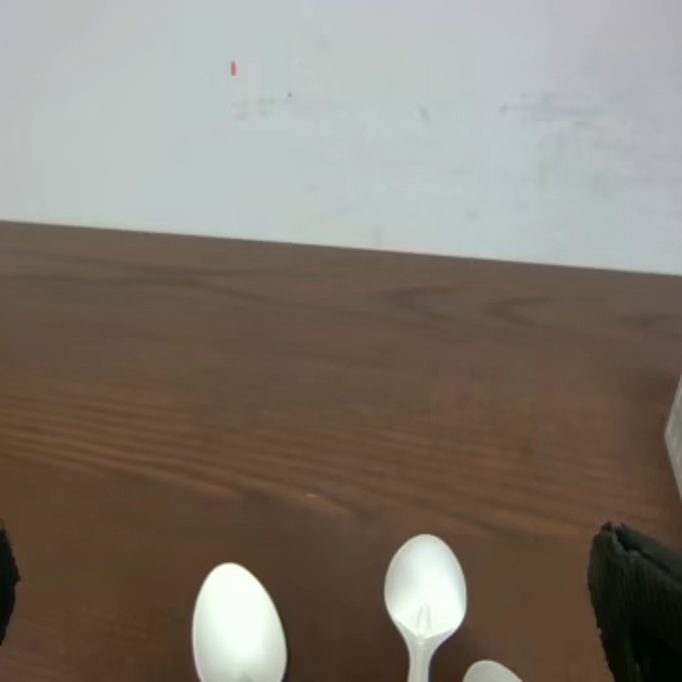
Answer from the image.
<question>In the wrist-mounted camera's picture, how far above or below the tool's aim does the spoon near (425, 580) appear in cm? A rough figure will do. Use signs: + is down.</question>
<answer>15</answer>
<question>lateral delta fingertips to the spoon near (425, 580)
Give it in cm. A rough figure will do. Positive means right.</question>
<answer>6</answer>
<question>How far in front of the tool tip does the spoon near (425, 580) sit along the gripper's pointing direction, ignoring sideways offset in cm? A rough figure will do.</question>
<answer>13</answer>
